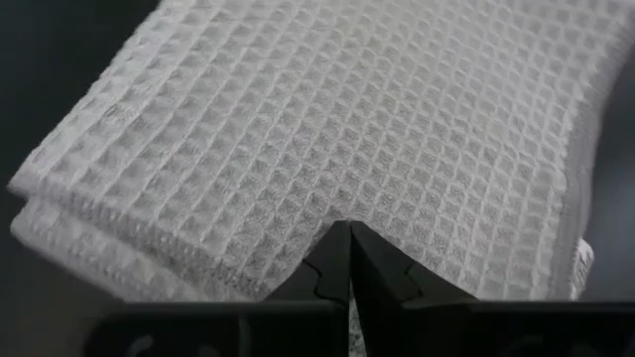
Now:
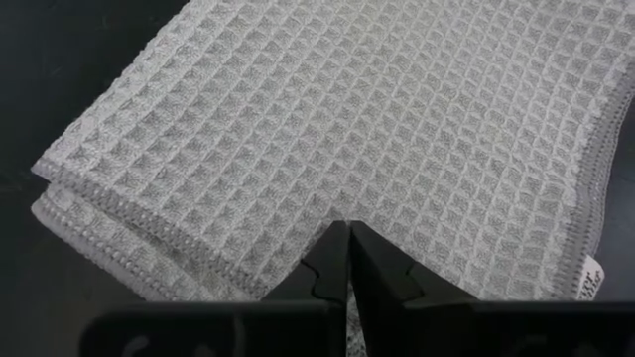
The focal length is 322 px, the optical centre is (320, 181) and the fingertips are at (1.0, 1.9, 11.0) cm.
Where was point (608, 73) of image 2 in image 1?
[590, 58]
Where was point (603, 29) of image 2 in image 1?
[585, 15]
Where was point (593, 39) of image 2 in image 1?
[576, 25]
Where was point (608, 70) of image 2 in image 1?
[590, 55]
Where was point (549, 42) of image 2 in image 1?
[533, 30]
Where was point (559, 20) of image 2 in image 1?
[538, 10]
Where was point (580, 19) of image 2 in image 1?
[563, 6]
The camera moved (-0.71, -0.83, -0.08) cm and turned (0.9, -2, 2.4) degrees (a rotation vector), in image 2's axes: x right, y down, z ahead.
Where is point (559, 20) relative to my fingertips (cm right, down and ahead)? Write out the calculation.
Same point in image 1: (538, 10)
Lens distortion: small
Corrected for the turn = (538, 10) rotated by (-0.9, 2, -2.4) degrees = (545, 3)
Parallax in y = 3 - 20 = -17 px
Pixels from centre = 3 - 181 = -178 px
Depth = (focal length * move down - pixels from centre * move ahead) / parallax = (322 * (-0.83) - (-178) * (-0.08)) / (-17) = (-267.26 - 14.24) / (-17) = -281.5 / (-17) = 16.6 cm
Right of the camera ≈ 12.5 cm
Down from the camera ≈ -8.5 cm
Offset = (right, down, depth) - fingertips = (12.5, -8.5, 16.6) - (1.0, 1.9, 11.0) = (11.5, -10.4, 5.6) cm
Between the fingers? no
